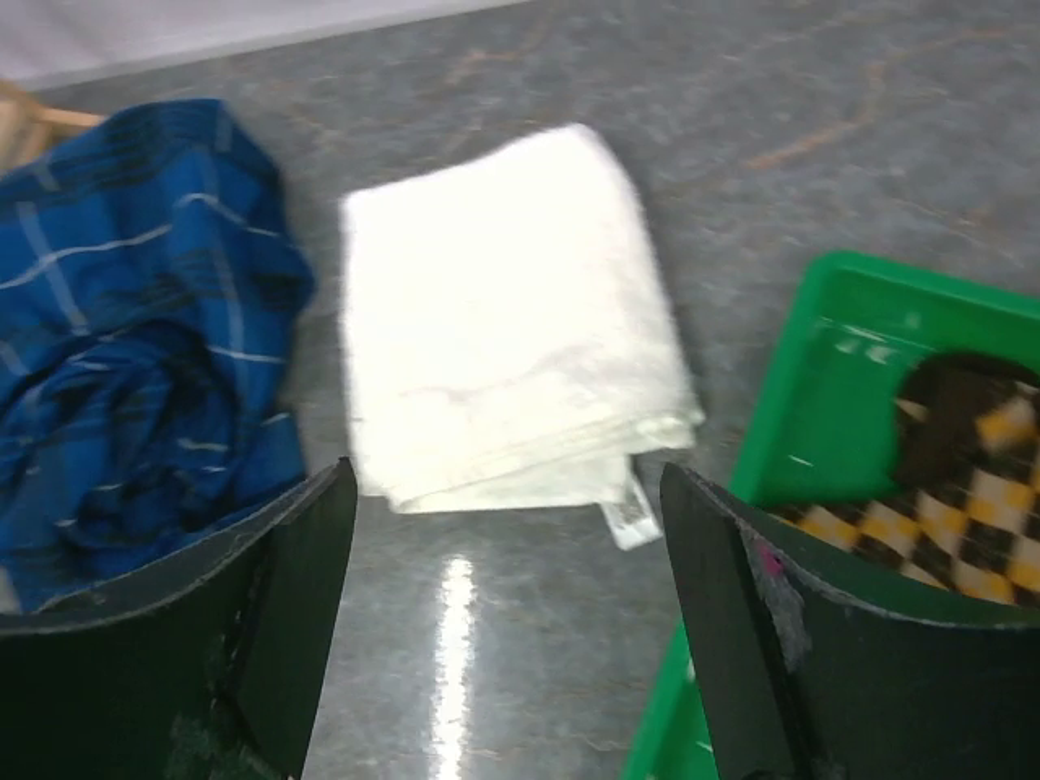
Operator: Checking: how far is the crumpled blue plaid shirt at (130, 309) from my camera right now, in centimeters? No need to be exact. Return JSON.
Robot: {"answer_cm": 39}
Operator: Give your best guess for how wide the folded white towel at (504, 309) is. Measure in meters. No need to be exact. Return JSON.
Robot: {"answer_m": 0.21}
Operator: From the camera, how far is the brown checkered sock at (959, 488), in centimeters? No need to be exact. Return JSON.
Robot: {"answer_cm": 33}
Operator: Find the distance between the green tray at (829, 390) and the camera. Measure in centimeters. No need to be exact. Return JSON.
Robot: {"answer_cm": 37}
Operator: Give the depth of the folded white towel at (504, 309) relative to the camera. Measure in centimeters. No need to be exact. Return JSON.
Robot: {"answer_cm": 39}
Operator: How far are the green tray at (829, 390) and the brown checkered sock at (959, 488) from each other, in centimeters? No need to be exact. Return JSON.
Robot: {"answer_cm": 8}
